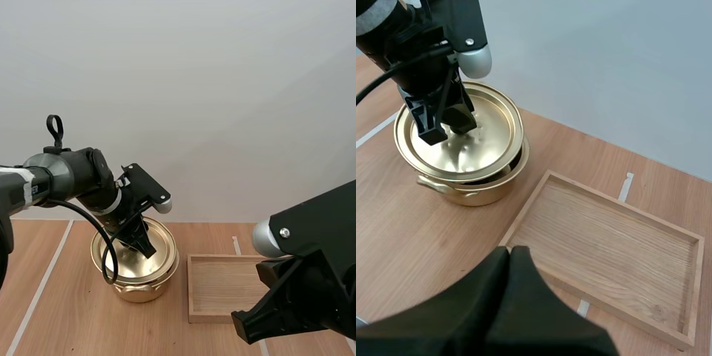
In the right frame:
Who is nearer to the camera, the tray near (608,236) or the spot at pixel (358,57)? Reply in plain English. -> That would be the tray near (608,236).
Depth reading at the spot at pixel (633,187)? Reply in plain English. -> Close to 49.1 cm.
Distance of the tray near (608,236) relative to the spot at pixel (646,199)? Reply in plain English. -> They're about 11.2 cm apart.
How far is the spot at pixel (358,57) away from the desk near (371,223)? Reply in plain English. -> It's about 46.0 cm.
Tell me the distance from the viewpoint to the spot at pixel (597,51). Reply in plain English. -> Estimated at 44.9 cm.
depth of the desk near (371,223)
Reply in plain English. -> I'd estimate 40.5 cm.
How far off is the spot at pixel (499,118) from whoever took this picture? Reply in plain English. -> Looks like 42.2 cm.
